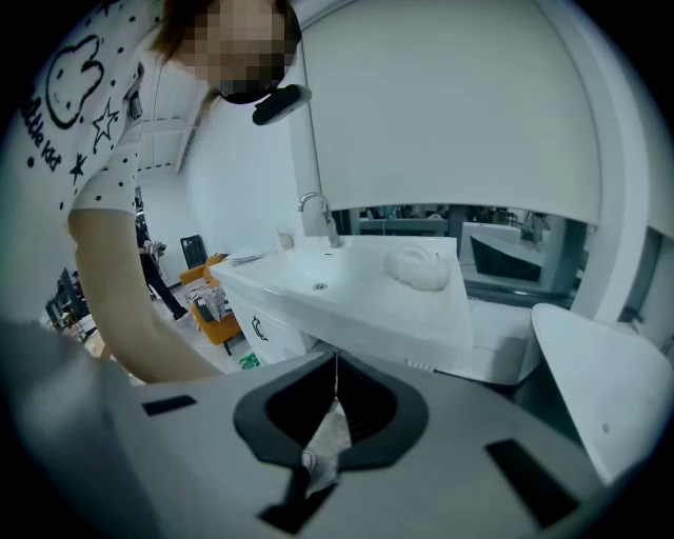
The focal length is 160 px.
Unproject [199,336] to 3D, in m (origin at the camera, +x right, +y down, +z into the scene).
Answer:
(-1.494, 0.703, 1.328)

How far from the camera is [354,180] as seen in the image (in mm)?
802

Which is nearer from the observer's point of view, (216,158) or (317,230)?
(317,230)

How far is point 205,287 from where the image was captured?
4.889 ft

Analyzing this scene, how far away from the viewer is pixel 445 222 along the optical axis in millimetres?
1056

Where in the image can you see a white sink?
[348, 295]

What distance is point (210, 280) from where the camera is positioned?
5.502 ft

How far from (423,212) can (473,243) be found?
1.745 ft

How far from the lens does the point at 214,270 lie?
0.633 metres

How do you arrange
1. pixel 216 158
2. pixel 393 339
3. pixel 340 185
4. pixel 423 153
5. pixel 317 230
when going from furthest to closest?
pixel 216 158 → pixel 317 230 → pixel 340 185 → pixel 423 153 → pixel 393 339

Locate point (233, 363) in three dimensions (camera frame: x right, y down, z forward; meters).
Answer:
(-0.830, 0.735, 1.027)

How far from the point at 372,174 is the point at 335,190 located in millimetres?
245

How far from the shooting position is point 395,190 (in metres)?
0.708

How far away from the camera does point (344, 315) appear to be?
0.248m

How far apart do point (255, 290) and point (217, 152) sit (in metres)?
1.856

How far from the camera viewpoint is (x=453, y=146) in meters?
0.485

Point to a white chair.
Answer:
(600, 390)

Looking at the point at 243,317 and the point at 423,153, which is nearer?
the point at 423,153

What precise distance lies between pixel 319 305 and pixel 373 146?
0.821 meters
